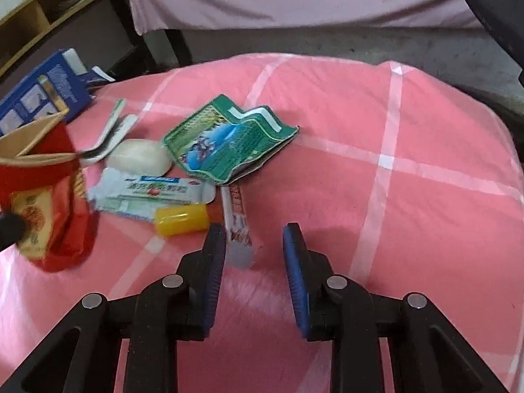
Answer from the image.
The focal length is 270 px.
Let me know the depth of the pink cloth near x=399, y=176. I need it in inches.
~5.3 inches
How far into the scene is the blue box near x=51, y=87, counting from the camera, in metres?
~0.228 metres
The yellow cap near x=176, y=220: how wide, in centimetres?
~1.6 centimetres
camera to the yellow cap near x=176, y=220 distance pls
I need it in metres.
~0.141 metres
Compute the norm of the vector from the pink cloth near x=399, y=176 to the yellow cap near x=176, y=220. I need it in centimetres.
~12.7 centimetres
